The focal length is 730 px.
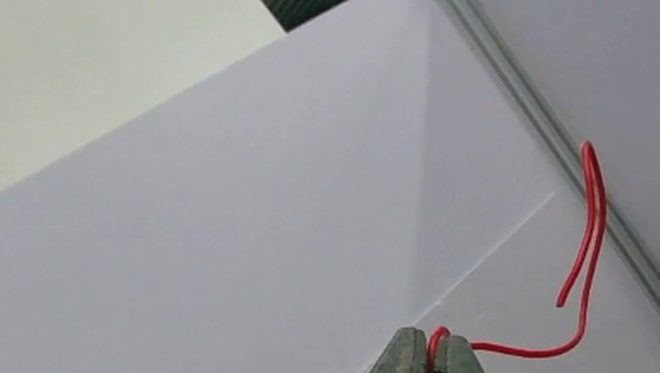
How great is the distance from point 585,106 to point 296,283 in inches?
17.94

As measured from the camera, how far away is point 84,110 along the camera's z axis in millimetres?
823

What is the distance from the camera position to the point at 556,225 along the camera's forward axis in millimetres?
968

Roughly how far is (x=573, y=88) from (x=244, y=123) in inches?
17.10

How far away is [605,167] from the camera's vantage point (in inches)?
38.04

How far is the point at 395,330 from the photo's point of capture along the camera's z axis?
826 mm

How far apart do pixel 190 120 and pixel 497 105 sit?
16.53 inches

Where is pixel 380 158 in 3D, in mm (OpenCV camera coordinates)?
(64, -33, 895)

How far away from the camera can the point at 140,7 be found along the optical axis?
2.930 ft

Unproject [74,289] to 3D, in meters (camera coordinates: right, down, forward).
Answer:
(-0.237, 0.100, 0.720)

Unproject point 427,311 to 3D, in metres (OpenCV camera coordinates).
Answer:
(0.117, 0.149, 0.850)

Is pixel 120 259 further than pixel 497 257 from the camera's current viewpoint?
No

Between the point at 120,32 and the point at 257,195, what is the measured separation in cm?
24.2

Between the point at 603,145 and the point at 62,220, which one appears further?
the point at 603,145

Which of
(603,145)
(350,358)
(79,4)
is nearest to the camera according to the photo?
(350,358)

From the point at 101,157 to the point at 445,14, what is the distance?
1.641 ft

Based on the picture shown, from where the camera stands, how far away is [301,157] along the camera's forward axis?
0.857 meters

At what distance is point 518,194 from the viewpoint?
96.0 centimetres

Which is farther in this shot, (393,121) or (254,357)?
(393,121)

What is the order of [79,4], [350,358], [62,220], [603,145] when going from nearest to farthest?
[62,220] → [350,358] → [79,4] → [603,145]

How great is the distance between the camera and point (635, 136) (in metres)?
0.908

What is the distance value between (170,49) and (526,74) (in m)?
0.464

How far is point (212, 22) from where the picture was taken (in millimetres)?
923
